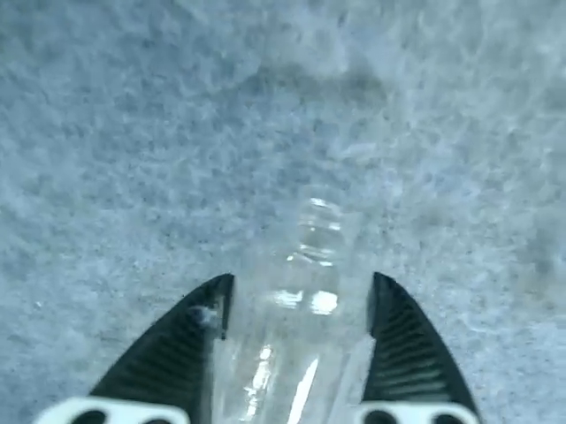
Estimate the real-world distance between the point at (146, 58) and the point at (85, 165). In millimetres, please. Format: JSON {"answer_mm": 38}
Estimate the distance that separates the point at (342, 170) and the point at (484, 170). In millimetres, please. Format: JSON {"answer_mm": 40}
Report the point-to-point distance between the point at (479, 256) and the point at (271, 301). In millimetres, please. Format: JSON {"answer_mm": 68}
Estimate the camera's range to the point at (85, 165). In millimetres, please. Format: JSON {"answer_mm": 120}
